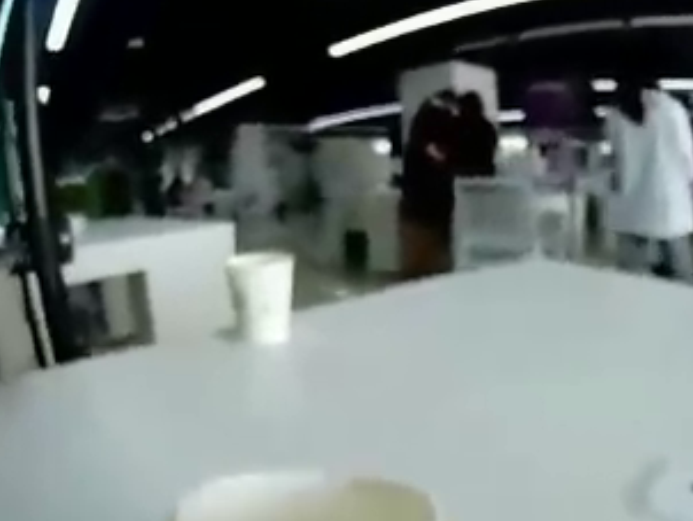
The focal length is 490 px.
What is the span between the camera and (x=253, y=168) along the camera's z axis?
4604mm

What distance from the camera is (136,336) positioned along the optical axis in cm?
190.7

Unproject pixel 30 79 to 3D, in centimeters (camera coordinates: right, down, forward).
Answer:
(-35.9, -22.7, 45.4)

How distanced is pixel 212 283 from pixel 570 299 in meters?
1.523

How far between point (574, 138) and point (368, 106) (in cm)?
218.5

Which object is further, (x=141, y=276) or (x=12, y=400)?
(x=141, y=276)

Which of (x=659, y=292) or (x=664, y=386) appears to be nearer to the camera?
(x=664, y=386)

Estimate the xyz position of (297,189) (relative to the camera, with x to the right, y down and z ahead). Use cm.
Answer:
(-47.2, -70.0, 470.7)

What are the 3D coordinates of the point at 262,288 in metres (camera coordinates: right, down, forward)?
(-0.081, 0.026, 0.466)

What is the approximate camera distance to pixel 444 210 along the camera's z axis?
3173 millimetres

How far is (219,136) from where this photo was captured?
4.467 meters

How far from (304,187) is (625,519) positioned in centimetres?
464.4

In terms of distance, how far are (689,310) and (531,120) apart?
291.5 cm

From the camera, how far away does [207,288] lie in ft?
6.144

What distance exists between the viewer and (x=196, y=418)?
322 millimetres

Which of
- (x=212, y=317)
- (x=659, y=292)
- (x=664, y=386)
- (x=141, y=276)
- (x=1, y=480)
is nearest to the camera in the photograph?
(x=1, y=480)

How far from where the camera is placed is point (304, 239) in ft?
15.291

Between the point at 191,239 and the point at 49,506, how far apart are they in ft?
5.512

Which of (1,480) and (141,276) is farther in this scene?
(141,276)

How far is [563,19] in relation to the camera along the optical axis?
4.007 metres

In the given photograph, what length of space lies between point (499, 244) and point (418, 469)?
2.417 m

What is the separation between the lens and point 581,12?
3901mm

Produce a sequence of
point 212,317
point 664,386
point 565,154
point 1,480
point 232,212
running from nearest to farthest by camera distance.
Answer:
1. point 1,480
2. point 664,386
3. point 212,317
4. point 565,154
5. point 232,212
